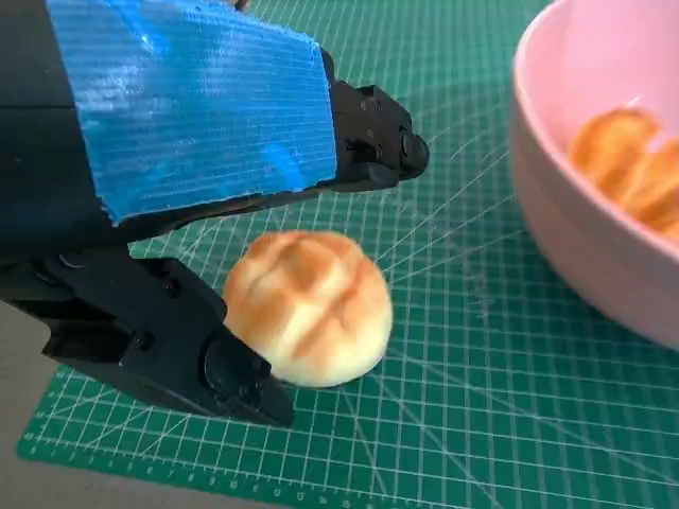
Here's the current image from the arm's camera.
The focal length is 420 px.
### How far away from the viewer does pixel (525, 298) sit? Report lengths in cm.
21.1 cm

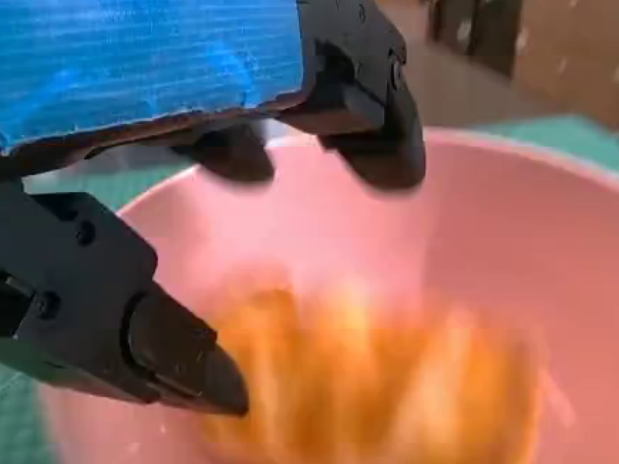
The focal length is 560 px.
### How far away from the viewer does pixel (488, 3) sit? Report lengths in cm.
236.4 cm

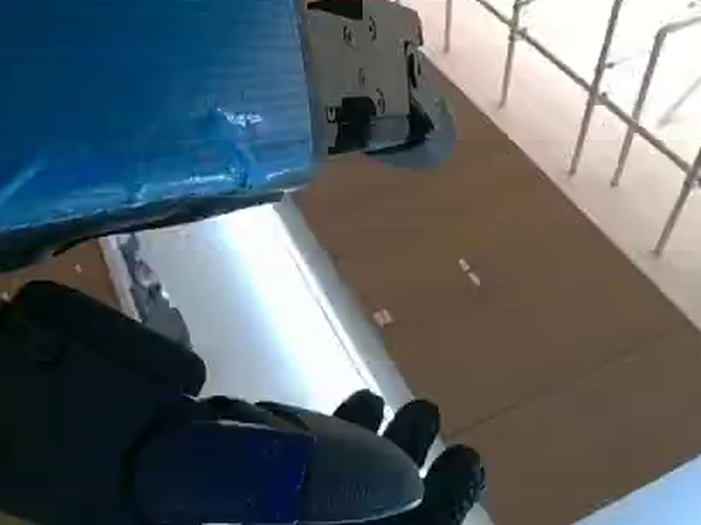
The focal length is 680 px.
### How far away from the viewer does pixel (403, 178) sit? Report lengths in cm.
271.6 cm

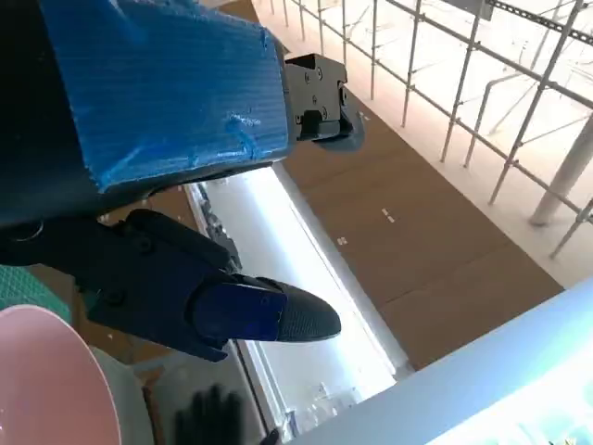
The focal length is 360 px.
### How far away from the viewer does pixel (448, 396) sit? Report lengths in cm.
92.1 cm

